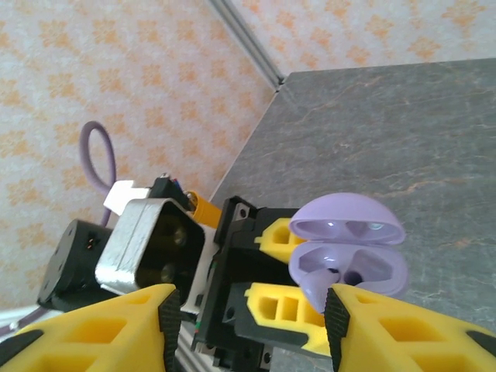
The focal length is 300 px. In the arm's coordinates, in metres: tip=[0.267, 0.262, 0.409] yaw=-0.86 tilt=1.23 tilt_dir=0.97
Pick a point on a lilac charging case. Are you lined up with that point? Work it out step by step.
Lilac charging case: pixel (350, 232)
Where the gripper would land, going straight down: (322, 331)
Error right in the image ≈ 0.024 m
Error up in the image ≈ 0.035 m
Image right, in the arm's axes = (cos(yaw), sin(yaw)) = (cos(-0.86), sin(-0.86)) = (0.652, -0.758)
Image up, in the arm's axes = (-sin(yaw), cos(yaw)) = (0.758, 0.652)
Move = error right × image right + error up × image up = 0.024 × (0.652, -0.758) + 0.035 × (0.758, 0.652) = (0.042, 0.005) m
Target = tip + move = (0.267, 0.262) + (0.042, 0.005) = (0.309, 0.267) m
Distance to move = √(0.042² + 0.005²) = 0.042 m
Lined up (within 0.02 m)? 0.042 ≥ 0.02, so no
